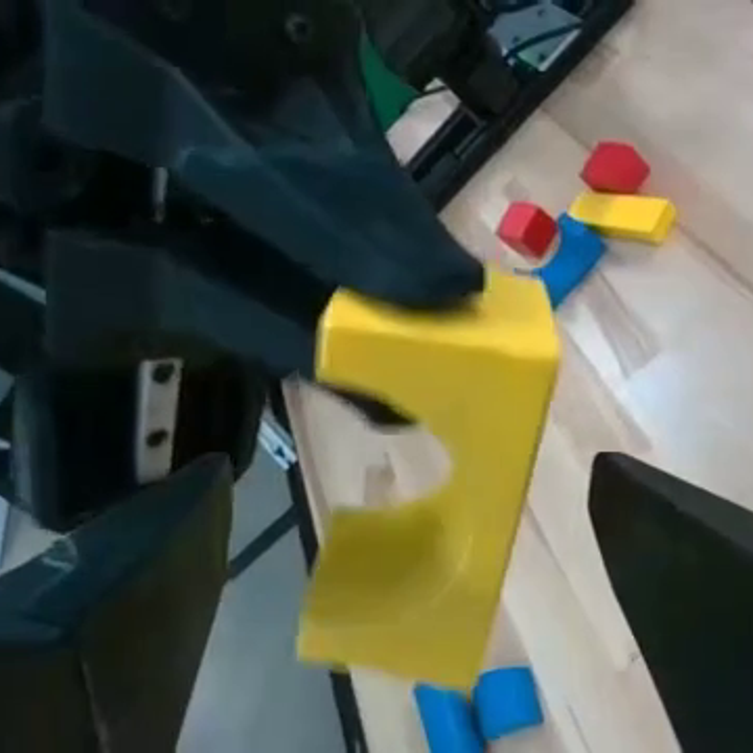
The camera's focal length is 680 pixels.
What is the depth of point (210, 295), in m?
0.12
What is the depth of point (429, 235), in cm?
9.4
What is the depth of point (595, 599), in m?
0.39
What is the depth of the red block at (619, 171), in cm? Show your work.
Actual span ~ 4.1 cm
Endpoints: (591, 157), (643, 183)
Span in the image = sqrt((643 - 591)**2 + (183 - 157)**2) = 58 px
Distance from the camera = focal length * actual span / span in the image = 680 * 4.1 / 58 = 48.1 cm
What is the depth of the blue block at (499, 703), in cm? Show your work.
Actual span ~ 3.5 cm
Endpoints: (476, 709), (535, 694)
Span in the image = sqrt((535 - 476)**2 + (709 - 694)**2) = 61 px
Distance from the camera = focal length * actual span / span in the image = 680 * 3.5 / 61 = 39.0 cm
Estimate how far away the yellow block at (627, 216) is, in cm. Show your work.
Actual span ~ 7.4 cm
Endpoints: (569, 210), (671, 221)
Span in the image = sqrt((671 - 569)**2 + (221 - 210)**2) = 103 px
Distance from the camera = focal length * actual span / span in the image = 680 * 7.4 / 103 = 48.9 cm
